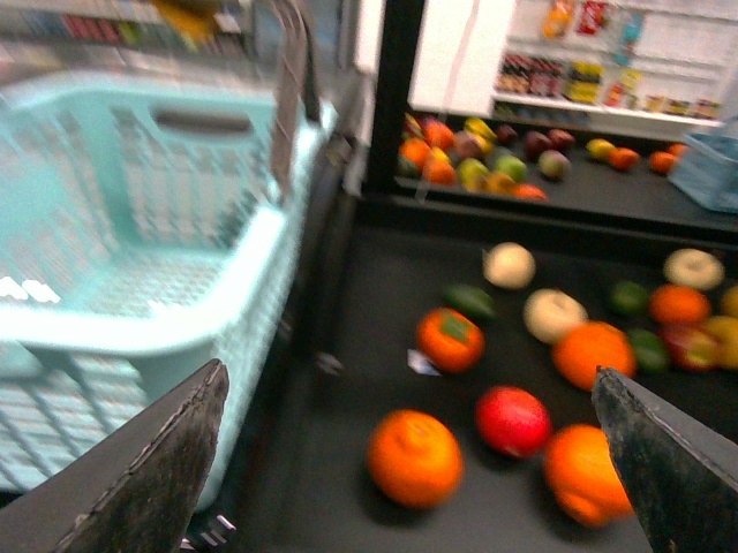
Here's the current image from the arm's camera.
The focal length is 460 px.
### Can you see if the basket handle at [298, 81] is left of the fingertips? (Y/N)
Y

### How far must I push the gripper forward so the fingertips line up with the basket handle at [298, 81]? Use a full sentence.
Looking down the gripper's axis, the fingertips are behind the basket handle at [298, 81] by 20.8 centimetres.

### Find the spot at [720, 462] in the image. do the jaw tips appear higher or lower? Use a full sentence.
The jaw tips are higher in the image.

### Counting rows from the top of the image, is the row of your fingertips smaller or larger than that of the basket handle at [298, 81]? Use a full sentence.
The row number is larger for the fingertips.

